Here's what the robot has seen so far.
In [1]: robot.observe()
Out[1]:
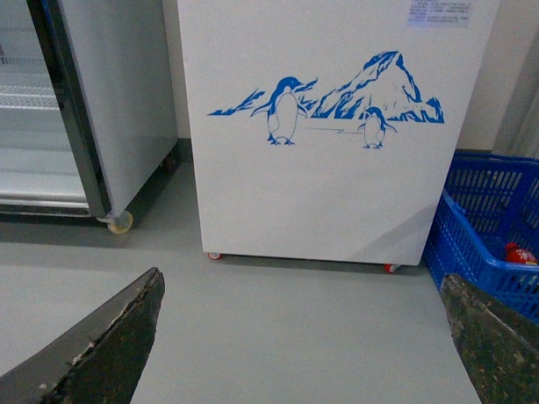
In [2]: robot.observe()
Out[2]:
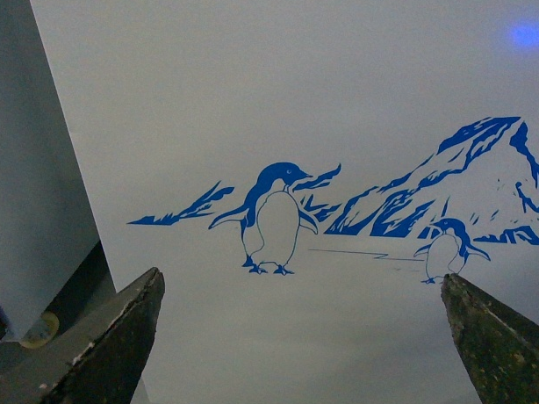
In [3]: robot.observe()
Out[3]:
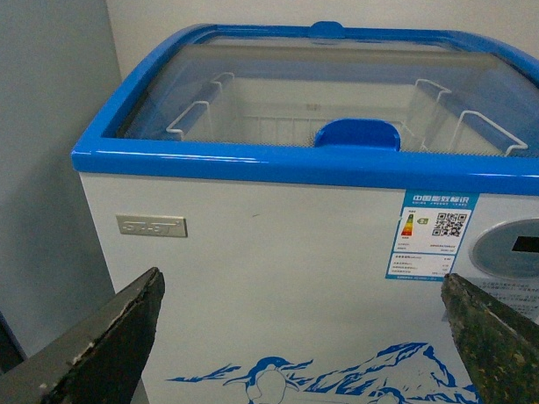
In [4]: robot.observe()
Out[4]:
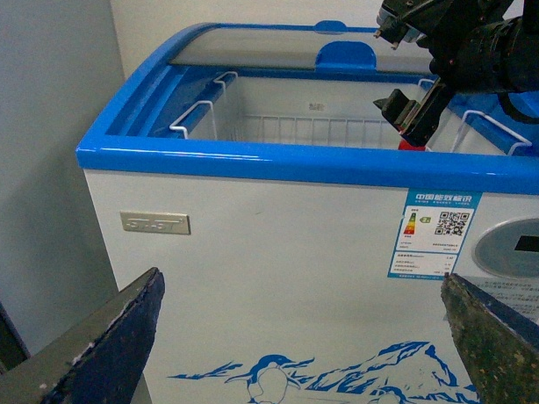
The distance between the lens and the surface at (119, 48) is 83 cm.
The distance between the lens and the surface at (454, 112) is 57 cm.
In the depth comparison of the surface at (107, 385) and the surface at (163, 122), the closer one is the surface at (107, 385).
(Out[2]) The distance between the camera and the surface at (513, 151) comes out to 28 cm.
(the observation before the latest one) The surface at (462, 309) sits 9 cm from the camera.
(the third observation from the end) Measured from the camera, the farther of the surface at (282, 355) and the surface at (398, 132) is the surface at (282, 355).
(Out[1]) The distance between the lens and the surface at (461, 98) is 60 cm.
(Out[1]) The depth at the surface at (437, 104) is 61 cm.
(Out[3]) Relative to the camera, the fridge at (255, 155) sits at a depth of 31 cm.
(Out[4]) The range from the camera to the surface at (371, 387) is 46 cm.
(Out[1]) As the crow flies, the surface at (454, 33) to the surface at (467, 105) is 12 cm.
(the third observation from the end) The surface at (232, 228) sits 34 cm from the camera.
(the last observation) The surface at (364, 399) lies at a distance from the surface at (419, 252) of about 26 cm.
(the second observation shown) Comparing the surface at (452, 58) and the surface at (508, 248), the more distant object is the surface at (508, 248).
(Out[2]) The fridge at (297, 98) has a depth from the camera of 27 cm.
